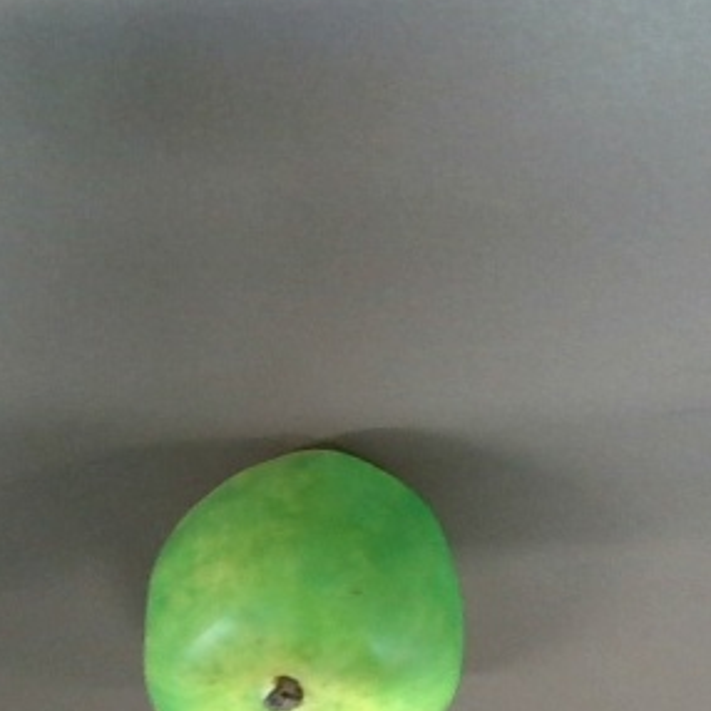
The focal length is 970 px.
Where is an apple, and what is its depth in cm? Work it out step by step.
Position in the image: (304, 622)
Edges: (145, 621), (463, 621)
Apparent size = 463 - 145 = 318 px
Real size ~ 7.5 cm
Depth = focal length * real size / apparent size = 970 * 7.5 / 318 = 22.9 cm
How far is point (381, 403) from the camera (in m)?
0.251
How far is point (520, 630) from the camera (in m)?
0.284
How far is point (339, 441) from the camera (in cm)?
25.7
